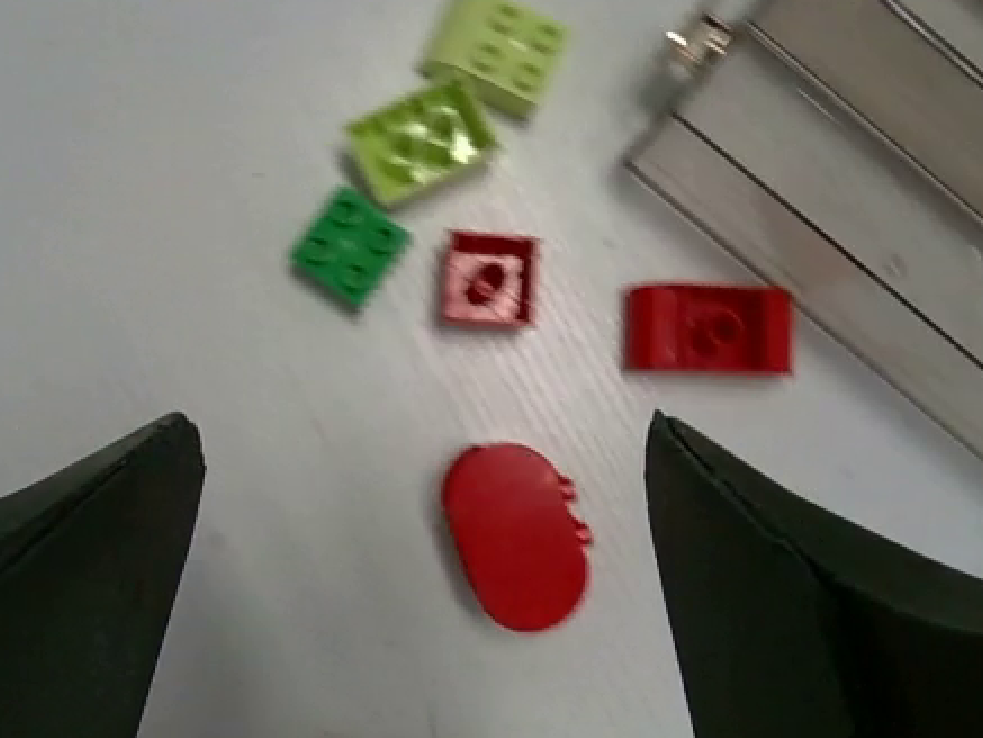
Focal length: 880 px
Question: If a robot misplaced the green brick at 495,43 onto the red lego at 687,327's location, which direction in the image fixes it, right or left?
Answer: left

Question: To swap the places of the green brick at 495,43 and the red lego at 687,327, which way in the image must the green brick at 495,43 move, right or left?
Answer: right

